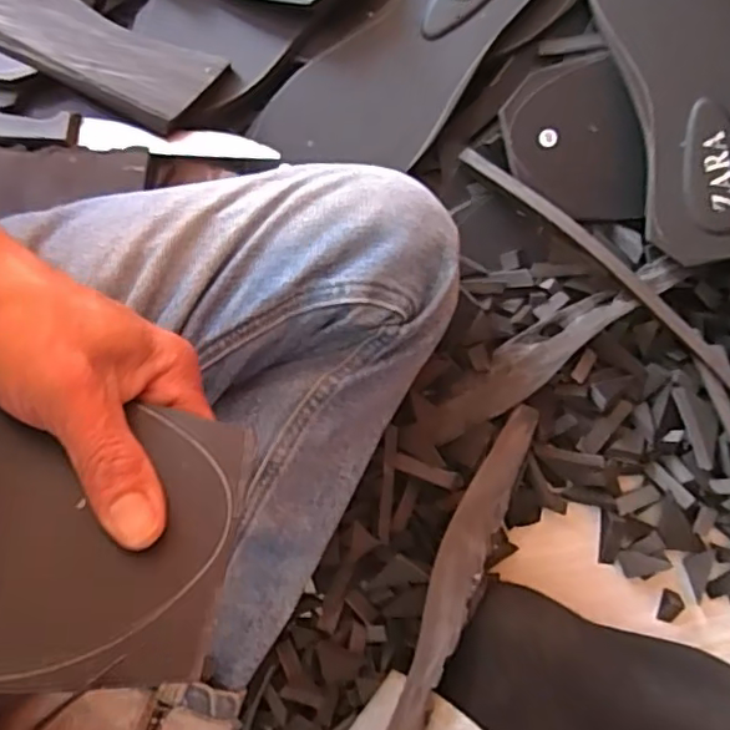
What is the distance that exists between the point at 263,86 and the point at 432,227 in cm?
19.2

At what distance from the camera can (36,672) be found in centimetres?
21.3

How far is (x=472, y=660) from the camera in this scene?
397 mm

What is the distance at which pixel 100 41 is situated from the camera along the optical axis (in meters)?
0.464

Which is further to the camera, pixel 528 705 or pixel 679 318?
pixel 679 318

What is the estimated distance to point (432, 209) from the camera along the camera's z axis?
1.210 ft

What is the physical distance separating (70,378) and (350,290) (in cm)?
15.3

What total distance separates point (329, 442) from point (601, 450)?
0.609 ft

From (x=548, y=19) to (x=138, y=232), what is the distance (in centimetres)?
29.1

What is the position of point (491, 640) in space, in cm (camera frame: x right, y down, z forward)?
(7.0, 15.4, 40.0)

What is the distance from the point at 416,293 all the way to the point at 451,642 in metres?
0.194

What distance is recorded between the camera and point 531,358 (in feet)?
1.465

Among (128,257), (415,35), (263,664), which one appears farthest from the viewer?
(415,35)

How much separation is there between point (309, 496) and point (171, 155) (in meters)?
0.251

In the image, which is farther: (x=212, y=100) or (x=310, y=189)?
(x=212, y=100)

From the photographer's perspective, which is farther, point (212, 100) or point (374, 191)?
point (212, 100)

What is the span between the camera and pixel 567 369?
452 mm

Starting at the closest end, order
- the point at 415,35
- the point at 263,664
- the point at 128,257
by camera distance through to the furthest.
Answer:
the point at 128,257 < the point at 263,664 < the point at 415,35

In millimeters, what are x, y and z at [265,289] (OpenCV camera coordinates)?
(-49, -37, 344)

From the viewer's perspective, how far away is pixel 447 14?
1.462ft

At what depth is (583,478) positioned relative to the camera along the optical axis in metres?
0.457

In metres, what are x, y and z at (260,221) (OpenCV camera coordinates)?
(-0.053, -0.073, 0.352)

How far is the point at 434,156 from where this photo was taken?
471 millimetres
